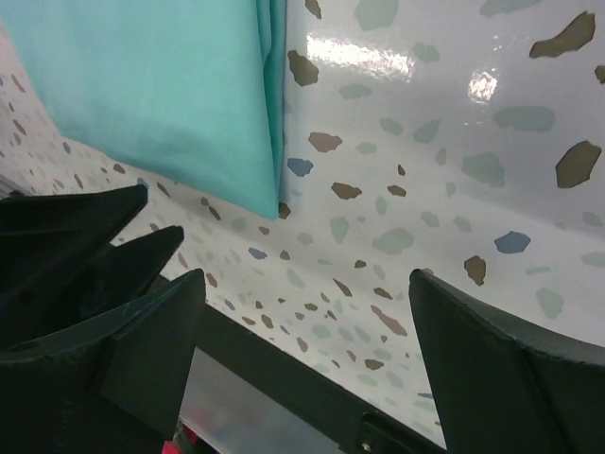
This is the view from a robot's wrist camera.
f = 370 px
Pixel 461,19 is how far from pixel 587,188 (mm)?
I get 82 millimeters.
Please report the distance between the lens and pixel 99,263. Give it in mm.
258 millimeters, roughly.
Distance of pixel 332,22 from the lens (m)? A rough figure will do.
0.16 meters or so.
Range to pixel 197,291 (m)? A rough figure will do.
Depth: 0.14 meters.
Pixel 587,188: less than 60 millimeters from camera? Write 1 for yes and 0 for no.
0
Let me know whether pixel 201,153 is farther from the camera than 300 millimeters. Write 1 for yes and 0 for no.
0
